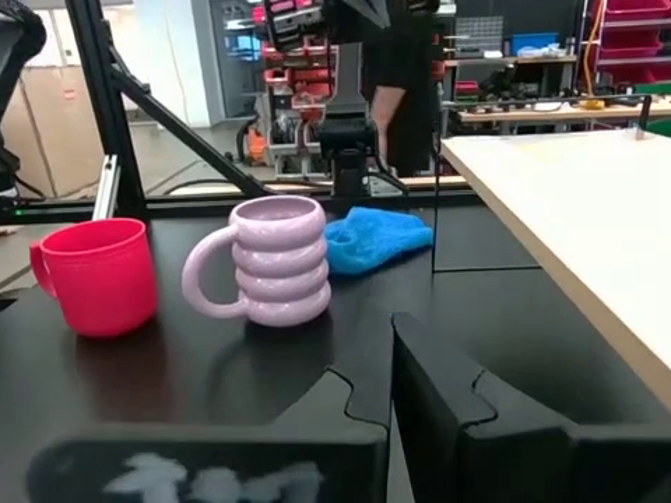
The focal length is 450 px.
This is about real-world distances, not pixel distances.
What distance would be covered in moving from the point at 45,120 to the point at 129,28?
1408 millimetres

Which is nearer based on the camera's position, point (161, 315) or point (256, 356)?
point (256, 356)

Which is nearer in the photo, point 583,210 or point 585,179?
point 583,210

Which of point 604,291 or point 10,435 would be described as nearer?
point 604,291

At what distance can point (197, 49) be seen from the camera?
14.144 ft

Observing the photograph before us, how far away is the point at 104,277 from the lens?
0.390 metres

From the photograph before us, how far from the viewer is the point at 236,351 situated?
391mm

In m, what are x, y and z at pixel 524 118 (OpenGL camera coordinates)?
(0.877, 0.617, -2.068)

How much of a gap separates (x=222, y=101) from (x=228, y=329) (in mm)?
4482

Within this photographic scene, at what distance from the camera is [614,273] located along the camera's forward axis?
17.3 centimetres

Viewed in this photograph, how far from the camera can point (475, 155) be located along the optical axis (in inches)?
14.30

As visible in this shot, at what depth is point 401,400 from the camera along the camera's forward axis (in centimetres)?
8.6

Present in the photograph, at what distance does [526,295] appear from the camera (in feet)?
1.458

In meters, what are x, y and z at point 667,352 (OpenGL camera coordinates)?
(0.096, -0.029, -0.127)

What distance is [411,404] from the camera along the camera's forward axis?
0.080m

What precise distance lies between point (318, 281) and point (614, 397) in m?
0.246

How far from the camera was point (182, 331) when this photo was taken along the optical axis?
0.424 m

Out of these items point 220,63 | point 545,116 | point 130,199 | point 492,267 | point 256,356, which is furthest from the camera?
point 220,63

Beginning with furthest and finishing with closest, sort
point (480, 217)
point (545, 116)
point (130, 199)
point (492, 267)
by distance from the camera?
point (545, 116) → point (130, 199) → point (480, 217) → point (492, 267)

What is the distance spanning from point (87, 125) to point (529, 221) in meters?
3.922

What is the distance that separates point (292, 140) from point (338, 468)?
2.512 meters

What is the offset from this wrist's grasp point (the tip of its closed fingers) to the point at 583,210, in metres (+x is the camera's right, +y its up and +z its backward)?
(0.121, 0.041, -0.130)

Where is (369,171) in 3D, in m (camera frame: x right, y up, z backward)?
(0.056, 0.131, -0.739)

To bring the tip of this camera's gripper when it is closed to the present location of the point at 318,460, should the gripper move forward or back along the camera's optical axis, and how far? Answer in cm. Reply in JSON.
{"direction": "back", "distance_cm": 7.5}

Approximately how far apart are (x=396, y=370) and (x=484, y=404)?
0.026 m

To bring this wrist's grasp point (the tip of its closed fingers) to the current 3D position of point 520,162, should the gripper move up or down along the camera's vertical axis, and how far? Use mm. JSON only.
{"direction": "up", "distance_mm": 86}

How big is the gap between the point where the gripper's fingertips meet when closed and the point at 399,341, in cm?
2.3
